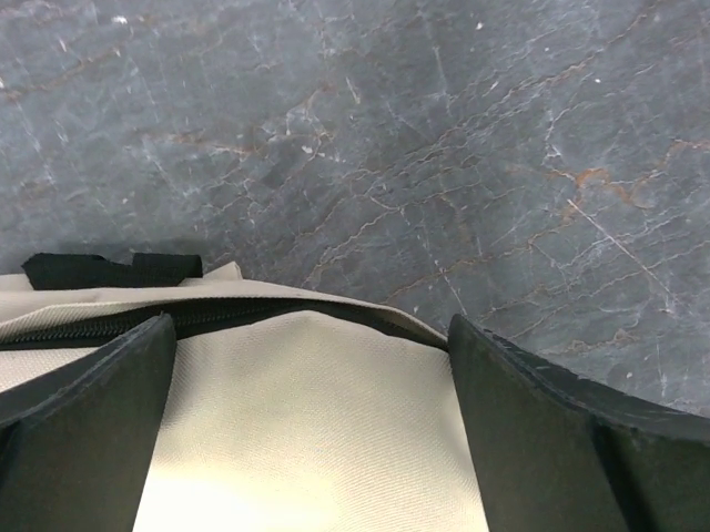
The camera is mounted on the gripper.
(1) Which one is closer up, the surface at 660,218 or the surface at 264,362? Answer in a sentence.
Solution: Comparing the surface at 660,218 and the surface at 264,362, the smaller distance from the camera belongs to the surface at 264,362.
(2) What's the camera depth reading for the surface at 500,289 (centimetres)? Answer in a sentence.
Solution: The image puts the surface at 500,289 at a depth of 24.1 cm.
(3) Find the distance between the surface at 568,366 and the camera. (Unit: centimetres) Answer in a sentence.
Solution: From the lens, the surface at 568,366 is about 25.2 cm away.
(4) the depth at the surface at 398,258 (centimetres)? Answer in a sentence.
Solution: From where the picture was taken, the surface at 398,258 is about 23.2 cm away.
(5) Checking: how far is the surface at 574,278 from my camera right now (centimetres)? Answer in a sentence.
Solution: Looking through the camera, the surface at 574,278 is about 24.6 cm away.
